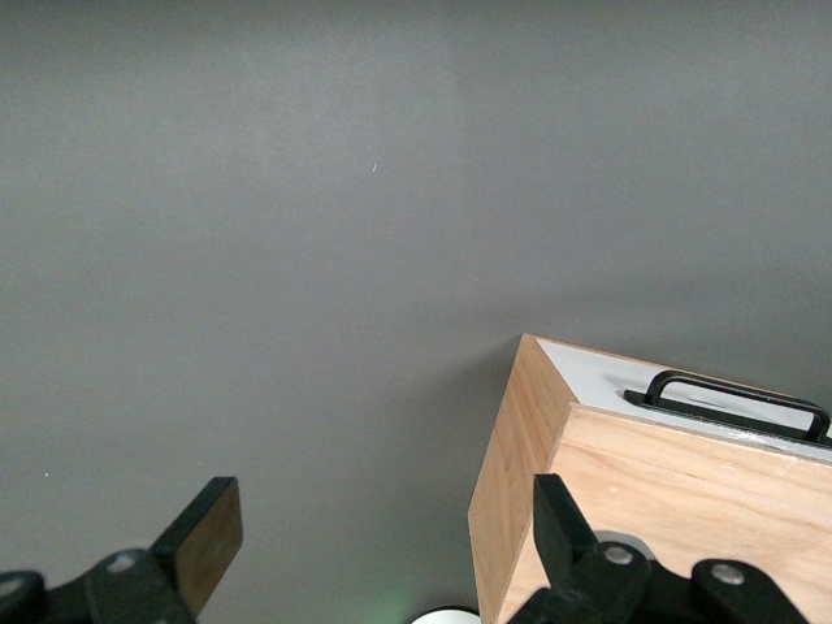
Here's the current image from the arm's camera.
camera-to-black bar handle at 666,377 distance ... 440 mm
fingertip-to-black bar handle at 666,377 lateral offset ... 226 mm to the right
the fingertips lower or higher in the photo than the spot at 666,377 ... lower
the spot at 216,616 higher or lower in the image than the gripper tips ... lower
